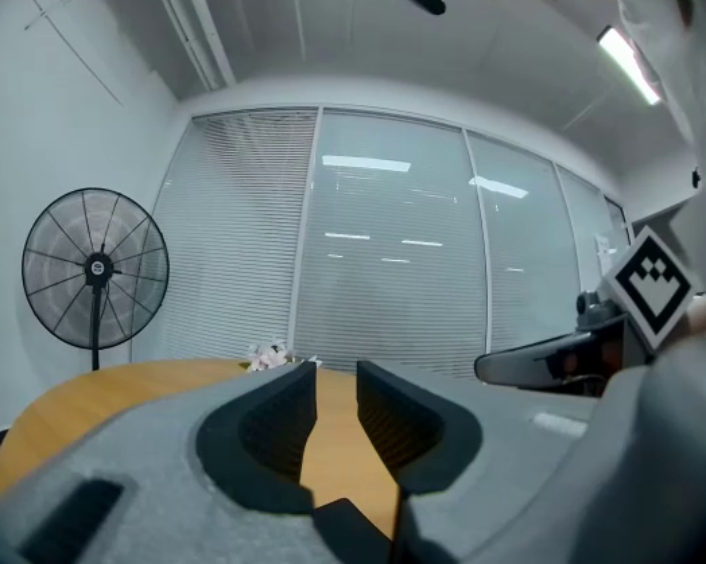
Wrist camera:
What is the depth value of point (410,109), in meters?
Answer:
Depth: 1.283 m.
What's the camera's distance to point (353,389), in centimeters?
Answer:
The depth is 68.8 cm.
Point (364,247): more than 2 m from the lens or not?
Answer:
no
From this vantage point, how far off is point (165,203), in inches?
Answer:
The depth is 39.4 in.
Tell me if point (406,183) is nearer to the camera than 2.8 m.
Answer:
yes
